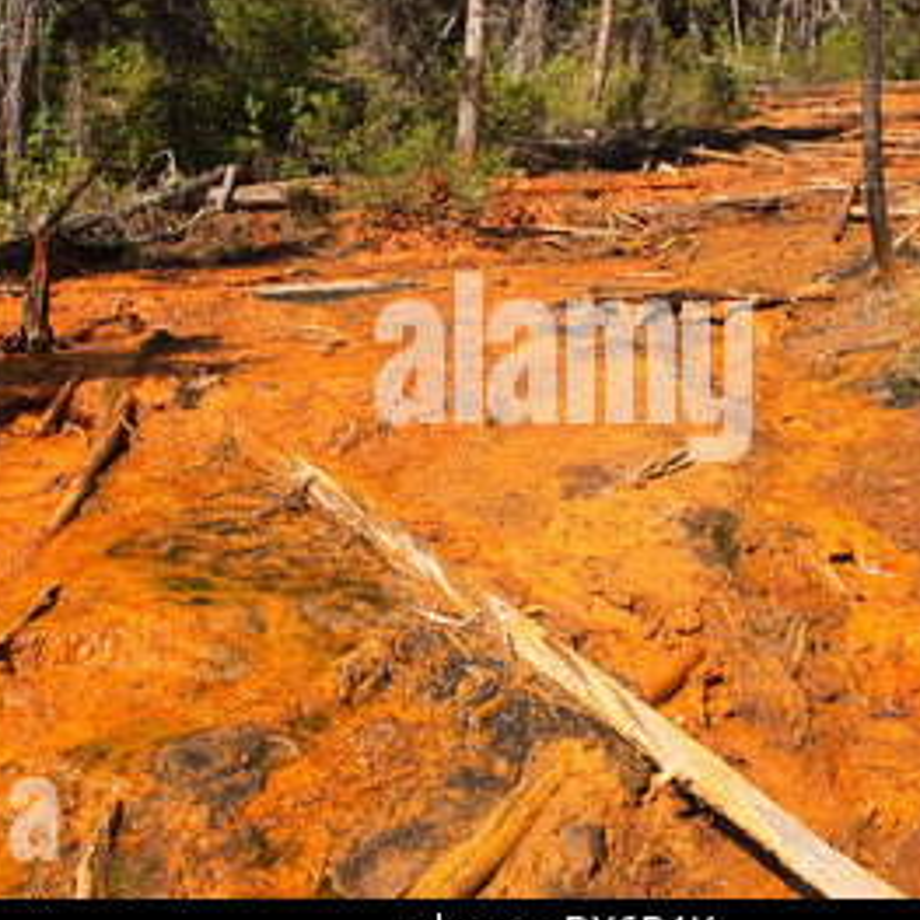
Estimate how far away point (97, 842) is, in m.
3.200
